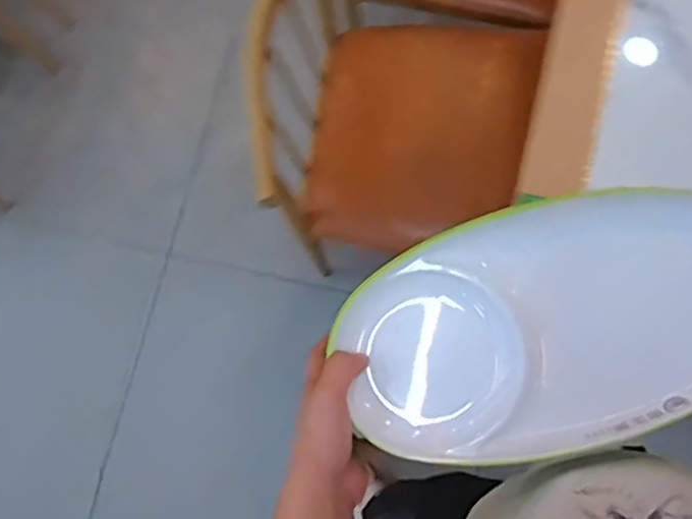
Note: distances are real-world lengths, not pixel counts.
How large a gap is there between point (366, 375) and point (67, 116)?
158.0 centimetres

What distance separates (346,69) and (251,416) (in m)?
1.020

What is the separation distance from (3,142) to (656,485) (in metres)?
1.679

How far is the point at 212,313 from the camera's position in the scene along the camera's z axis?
5.953 ft

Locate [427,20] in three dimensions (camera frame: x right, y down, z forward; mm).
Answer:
(162, -471, 1368)

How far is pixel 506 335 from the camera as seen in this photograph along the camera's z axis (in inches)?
22.12

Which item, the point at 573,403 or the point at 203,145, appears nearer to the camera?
the point at 573,403

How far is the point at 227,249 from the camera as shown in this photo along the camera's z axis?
5.688 feet

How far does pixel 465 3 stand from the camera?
1322 millimetres

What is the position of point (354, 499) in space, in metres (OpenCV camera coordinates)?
(0.007, 0.187, 0.545)

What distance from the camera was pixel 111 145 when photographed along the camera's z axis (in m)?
1.678

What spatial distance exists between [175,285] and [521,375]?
1369mm

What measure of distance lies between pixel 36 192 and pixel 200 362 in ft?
1.912

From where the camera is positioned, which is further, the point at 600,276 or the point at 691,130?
the point at 691,130

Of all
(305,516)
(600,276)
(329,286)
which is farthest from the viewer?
(329,286)

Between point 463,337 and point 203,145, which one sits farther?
point 203,145

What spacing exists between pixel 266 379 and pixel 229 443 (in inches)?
8.66

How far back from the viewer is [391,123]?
1268 mm

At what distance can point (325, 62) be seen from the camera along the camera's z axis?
1.266m

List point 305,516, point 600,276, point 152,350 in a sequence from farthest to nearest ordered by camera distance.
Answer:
point 152,350 → point 600,276 → point 305,516

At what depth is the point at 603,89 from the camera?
93.7 centimetres

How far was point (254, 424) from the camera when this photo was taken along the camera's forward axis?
188.5 cm

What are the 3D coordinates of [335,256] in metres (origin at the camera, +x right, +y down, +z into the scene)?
(-0.024, -0.006, 1.596)
